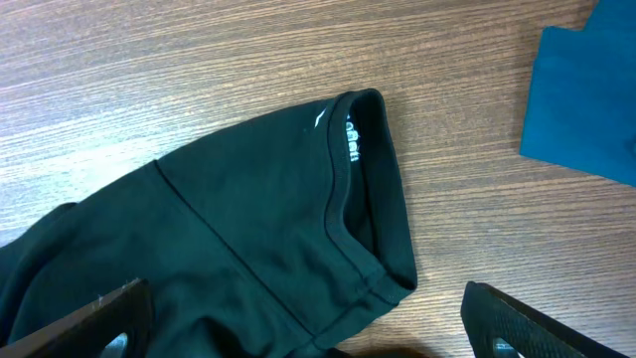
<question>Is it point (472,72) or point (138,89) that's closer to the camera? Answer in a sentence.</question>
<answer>When point (472,72) and point (138,89) are compared by distance to the camera, the closer is point (472,72).</answer>
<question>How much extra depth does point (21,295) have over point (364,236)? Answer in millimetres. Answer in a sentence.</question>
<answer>From the camera, point (21,295) is more distant than point (364,236) by 36mm.</answer>
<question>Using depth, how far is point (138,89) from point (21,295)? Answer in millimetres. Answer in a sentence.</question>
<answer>As the crow flies, point (138,89) to point (21,295) is 184mm.</answer>
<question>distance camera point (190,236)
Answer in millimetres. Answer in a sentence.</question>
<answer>Seen from the camera, point (190,236) lies at a depth of 232mm.</answer>
